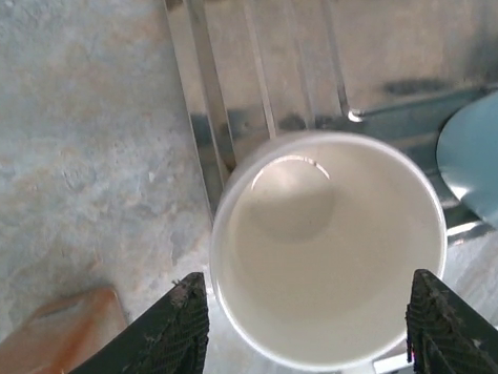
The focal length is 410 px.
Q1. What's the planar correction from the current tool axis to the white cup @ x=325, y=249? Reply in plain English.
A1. Aligning the claw with the white cup @ x=325, y=249 in the gripper's frame takes 10 millimetres to the right and 69 millimetres down.

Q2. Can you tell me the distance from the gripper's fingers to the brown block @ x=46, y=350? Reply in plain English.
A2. The gap between the jaw tips and the brown block @ x=46, y=350 is about 125 millimetres.

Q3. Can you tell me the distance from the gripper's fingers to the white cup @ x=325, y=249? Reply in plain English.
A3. The gap between the jaw tips and the white cup @ x=325, y=249 is about 117 millimetres.

